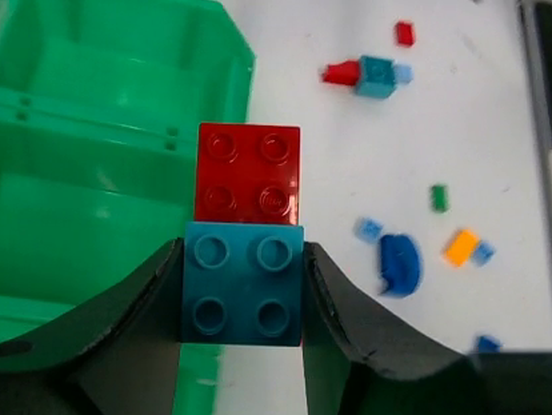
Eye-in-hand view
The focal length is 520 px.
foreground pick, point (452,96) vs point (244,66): point (244,66)
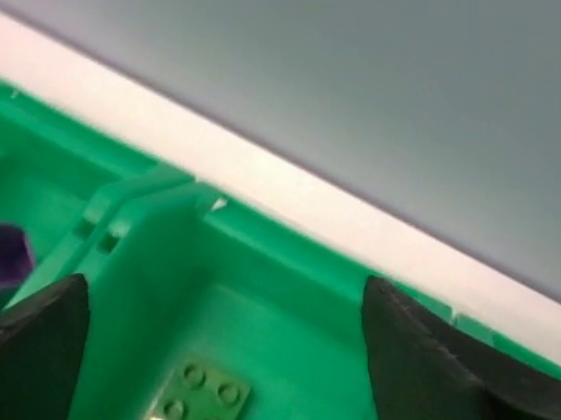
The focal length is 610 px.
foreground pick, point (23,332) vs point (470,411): point (470,411)
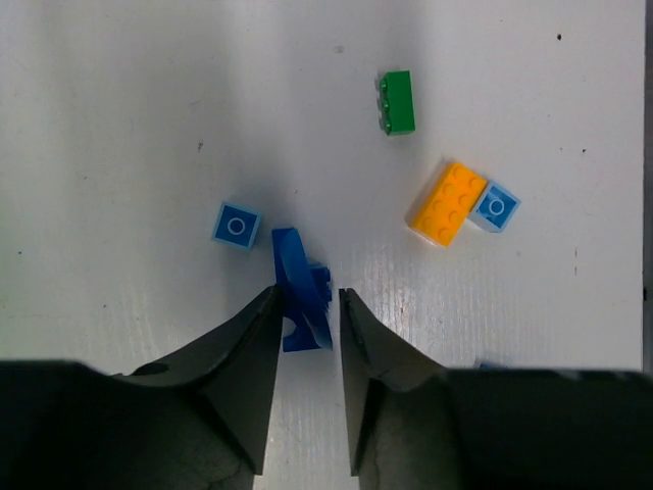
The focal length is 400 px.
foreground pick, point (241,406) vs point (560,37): point (241,406)
